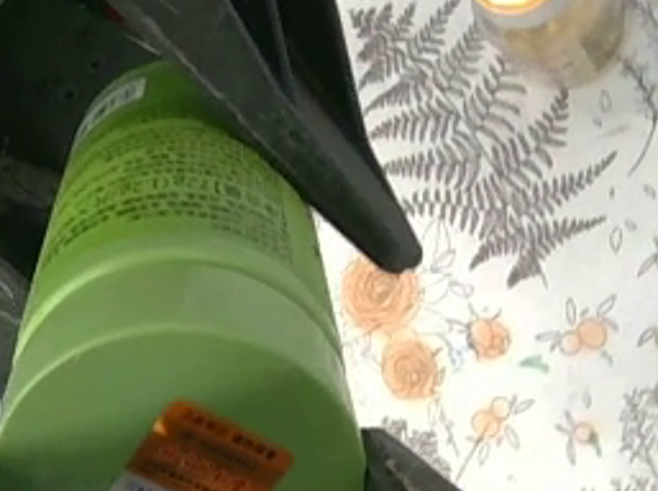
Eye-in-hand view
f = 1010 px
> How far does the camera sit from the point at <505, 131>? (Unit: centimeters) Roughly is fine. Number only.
47
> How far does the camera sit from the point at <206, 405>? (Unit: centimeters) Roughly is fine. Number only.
12
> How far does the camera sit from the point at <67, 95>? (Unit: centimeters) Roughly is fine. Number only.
22
